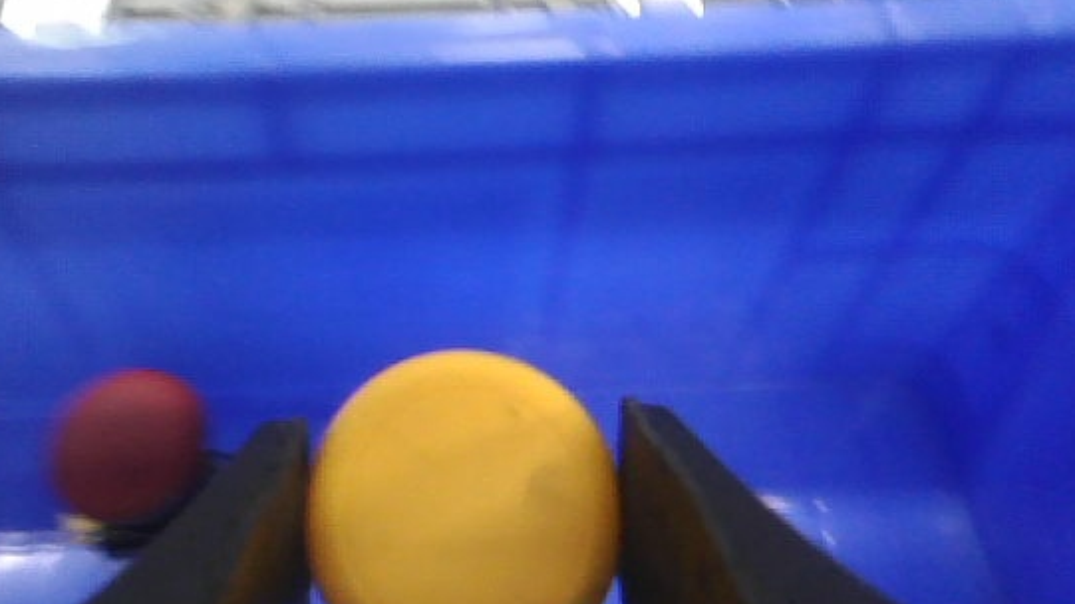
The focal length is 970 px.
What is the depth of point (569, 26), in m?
0.213
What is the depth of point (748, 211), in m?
0.240
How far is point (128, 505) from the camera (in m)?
0.231
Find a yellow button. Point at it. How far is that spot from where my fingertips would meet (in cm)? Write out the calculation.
Where the fingertips would meet: at (464, 486), depth ≈ 11.7 cm
Yellow button: at (461, 515), depth ≈ 10.4 cm
Ahead = object depth - fingertip depth = 10.4 - 11.7 = -1.3 cm
Right of the fingertips ≈ 0.0 cm
Down from the fingertips ≈ -0.1 cm
Straight-line distance = √(ahead² + right² + down²) = √((-1.3)² + 0.0² + (-0.1)²) = 1.3 cm
